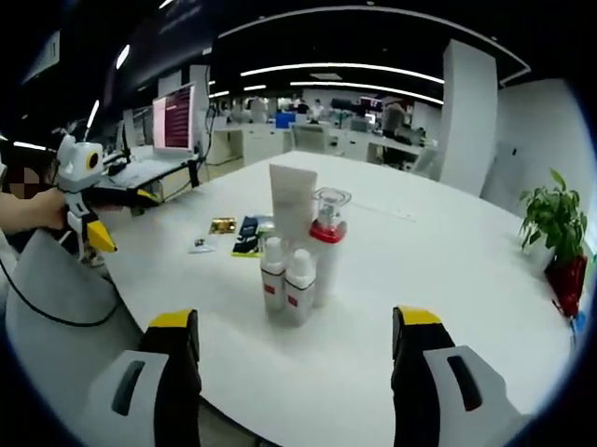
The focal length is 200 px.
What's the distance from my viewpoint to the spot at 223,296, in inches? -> 11.2 inches
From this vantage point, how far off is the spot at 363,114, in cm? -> 436.9 centimeters
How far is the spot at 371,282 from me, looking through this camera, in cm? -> 31.4 centimeters
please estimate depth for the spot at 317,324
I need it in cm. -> 24.9 centimeters
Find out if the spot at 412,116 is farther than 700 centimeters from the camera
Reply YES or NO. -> NO
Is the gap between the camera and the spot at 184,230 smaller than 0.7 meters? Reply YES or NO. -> YES
